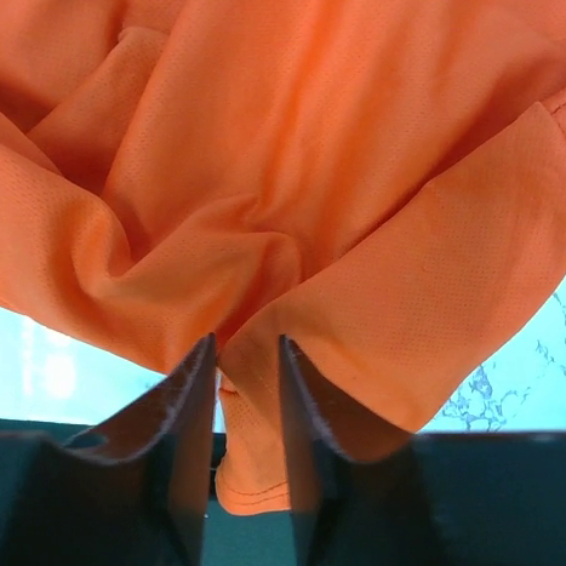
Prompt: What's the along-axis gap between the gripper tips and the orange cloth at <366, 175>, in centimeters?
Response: Around 5.2 cm

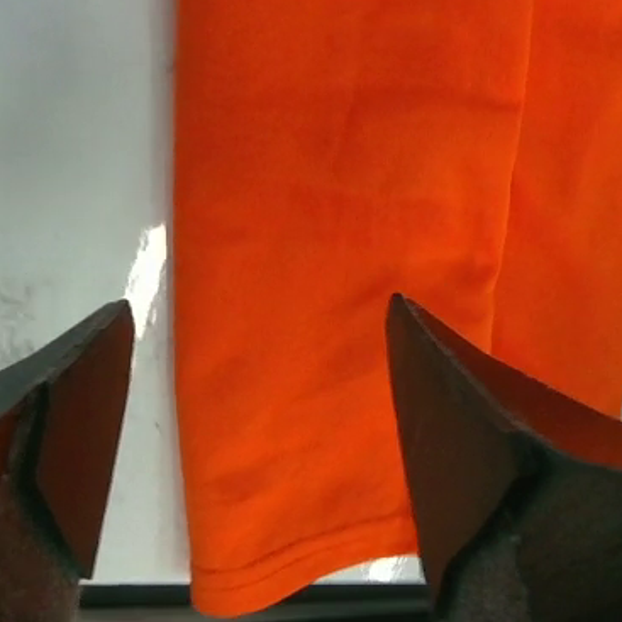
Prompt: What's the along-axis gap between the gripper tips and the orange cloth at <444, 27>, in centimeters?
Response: Around 10.0 cm

